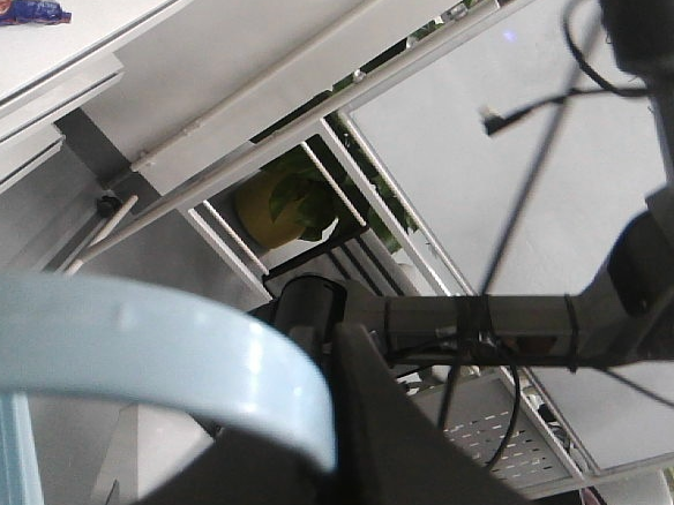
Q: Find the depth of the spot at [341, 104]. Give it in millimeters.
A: 1019 millimeters
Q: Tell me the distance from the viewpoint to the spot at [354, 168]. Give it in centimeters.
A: 108.3 centimeters
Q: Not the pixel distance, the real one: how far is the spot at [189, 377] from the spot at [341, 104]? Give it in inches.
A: 39.0 inches
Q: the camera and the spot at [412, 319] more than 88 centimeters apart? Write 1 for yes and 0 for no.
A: 0
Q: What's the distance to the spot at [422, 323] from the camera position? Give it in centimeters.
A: 45.1 centimeters
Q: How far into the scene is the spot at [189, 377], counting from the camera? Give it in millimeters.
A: 69 millimeters
